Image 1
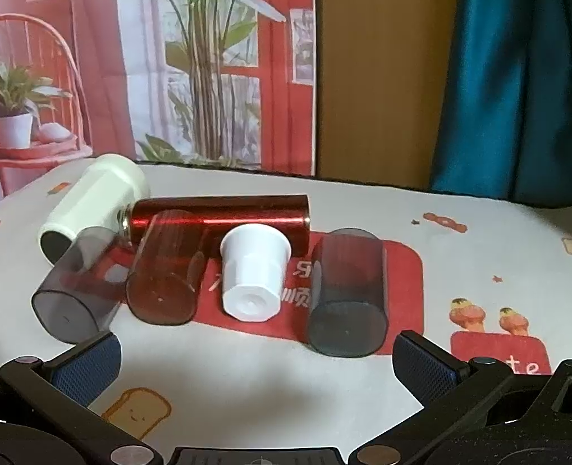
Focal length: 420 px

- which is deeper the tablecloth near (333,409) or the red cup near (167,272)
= red cup
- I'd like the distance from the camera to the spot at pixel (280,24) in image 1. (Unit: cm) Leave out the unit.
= 71.6
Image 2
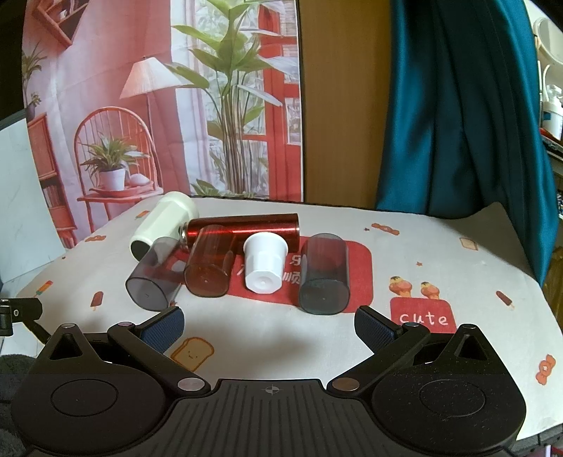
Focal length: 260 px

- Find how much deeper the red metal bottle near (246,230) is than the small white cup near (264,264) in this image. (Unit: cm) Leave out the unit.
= 7.2
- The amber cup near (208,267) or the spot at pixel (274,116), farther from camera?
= spot at pixel (274,116)
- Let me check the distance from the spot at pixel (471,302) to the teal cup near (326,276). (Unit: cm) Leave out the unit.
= 23.6
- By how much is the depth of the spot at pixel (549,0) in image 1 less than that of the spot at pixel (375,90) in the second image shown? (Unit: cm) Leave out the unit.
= 12.0
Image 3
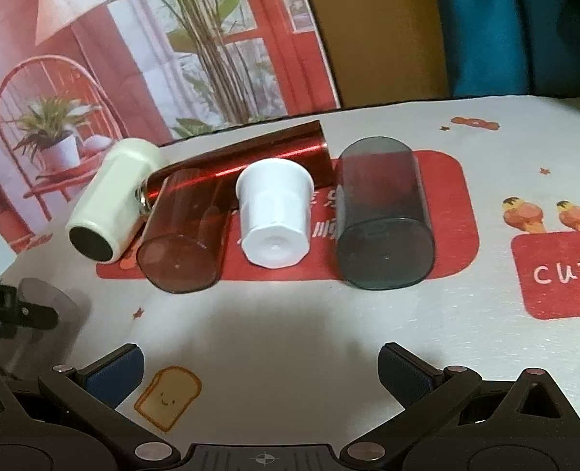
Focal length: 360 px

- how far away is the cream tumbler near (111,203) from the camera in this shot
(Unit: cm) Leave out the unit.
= 33.5
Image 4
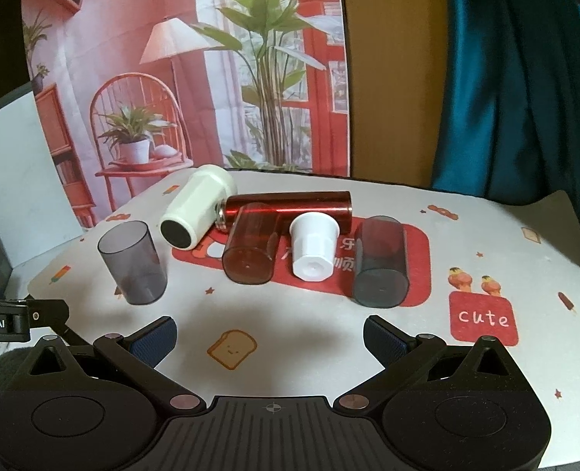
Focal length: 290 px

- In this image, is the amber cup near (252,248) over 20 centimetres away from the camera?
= Yes.
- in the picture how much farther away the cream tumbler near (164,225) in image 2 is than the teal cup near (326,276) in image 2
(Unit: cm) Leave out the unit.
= 12.1
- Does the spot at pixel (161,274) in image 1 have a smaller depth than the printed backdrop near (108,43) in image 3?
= Yes.
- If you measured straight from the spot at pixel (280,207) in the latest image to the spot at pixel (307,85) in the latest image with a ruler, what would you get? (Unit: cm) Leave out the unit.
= 47.4
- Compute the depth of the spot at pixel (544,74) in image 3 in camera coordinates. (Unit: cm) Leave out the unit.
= 37.0
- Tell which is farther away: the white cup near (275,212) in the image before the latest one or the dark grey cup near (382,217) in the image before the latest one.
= white cup
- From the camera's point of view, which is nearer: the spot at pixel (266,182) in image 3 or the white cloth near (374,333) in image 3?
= white cloth near (374,333) in image 3
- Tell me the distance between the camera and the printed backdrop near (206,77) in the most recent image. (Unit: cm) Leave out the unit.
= 71.3
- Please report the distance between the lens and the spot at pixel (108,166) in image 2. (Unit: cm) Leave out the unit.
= 83.2
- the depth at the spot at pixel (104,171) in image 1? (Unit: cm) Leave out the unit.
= 44.2
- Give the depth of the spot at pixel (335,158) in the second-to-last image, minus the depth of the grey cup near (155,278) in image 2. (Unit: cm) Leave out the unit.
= 8.1
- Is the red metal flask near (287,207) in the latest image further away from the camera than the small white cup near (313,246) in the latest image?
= Yes.
